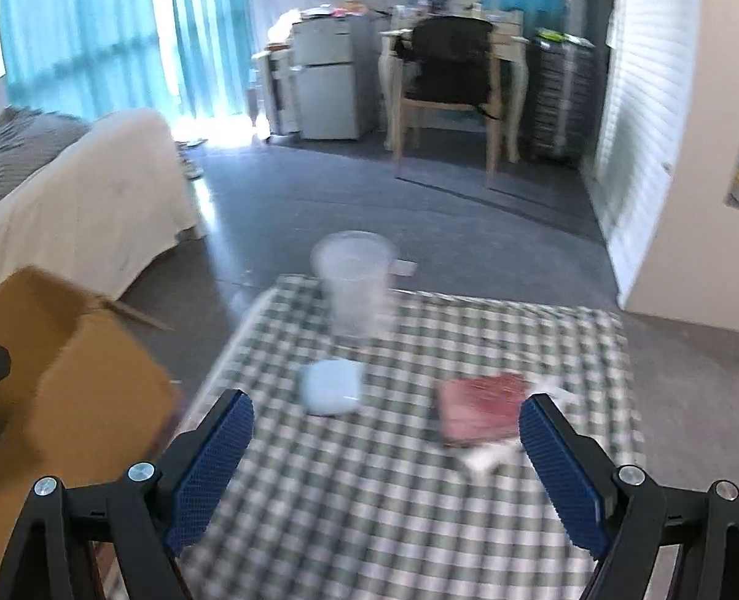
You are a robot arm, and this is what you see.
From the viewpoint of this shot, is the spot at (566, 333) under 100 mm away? no
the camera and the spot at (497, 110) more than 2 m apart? no
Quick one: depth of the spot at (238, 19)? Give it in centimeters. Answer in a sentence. The estimated depth of the spot at (238, 19) from the camera is 221.8 cm.
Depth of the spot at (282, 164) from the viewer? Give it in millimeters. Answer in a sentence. The range from the camera to the spot at (282, 164) is 2064 mm.
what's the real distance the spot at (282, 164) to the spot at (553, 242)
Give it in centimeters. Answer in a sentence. The segment joining the spot at (282, 164) and the spot at (553, 242) has a length of 152.8 cm.
